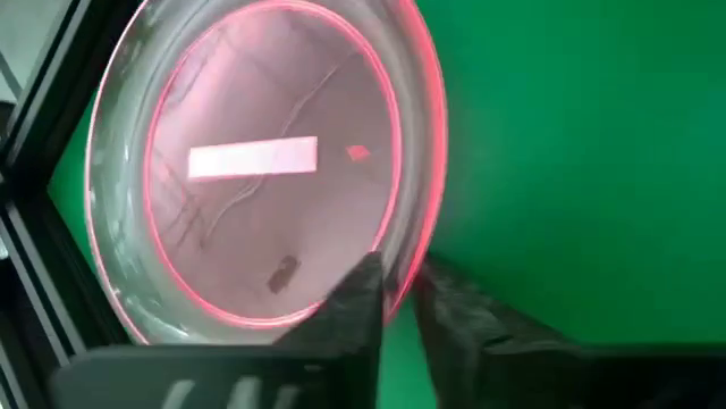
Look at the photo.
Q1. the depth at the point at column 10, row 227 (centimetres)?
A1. 18.5 cm from the camera.

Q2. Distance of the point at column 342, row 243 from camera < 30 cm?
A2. yep

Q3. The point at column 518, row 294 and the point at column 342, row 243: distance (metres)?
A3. My estimate is 0.054 m.

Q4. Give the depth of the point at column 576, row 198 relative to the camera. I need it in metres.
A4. It's 0.094 m away.

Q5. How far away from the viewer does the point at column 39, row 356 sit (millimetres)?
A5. Roughly 171 mm from the viewpoint.

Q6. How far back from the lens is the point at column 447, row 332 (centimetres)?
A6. It's about 7.4 cm away.

